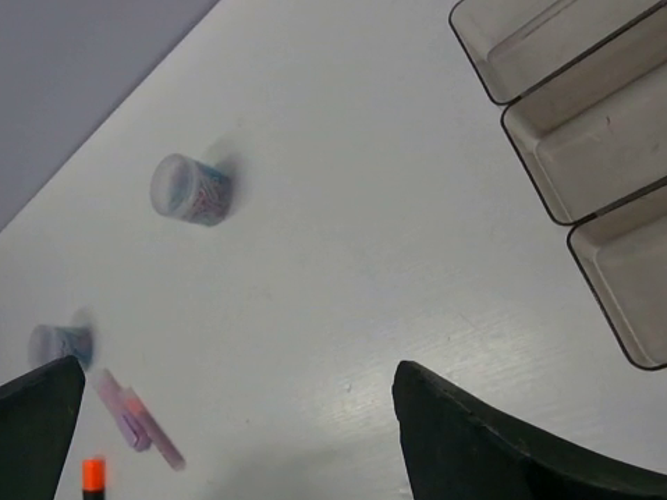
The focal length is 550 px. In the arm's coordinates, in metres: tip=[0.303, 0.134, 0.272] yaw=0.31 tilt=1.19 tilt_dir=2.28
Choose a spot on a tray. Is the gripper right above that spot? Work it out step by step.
Tray: at (524, 27)
Where the gripper would land: (546, 380)
Error right in the image: about 0.006 m (as if seen from straight overhead; perspective puts the point's pixel left of the landing spot)
Error up in the image: about 0.229 m
Image right, in the arm's axes = (cos(yaw), sin(yaw)) = (cos(0.31), sin(0.31)) = (0.952, 0.305)
Image up, in the arm's axes = (-sin(yaw), cos(yaw)) = (-0.305, 0.952)
Move = error right * image right + error up * image up = 0.006 * (0.952, 0.305) + 0.229 * (-0.305, 0.952) = (-0.064, 0.220) m
Target = tip + move = (0.303, 0.134) + (-0.064, 0.220) = (0.239, 0.354) m
Distance to move = sqrt((-0.064)^2 + 0.220^2) = 0.229 m
Lined up (within 0.02 m)? 0.229 >= 0.02, so no
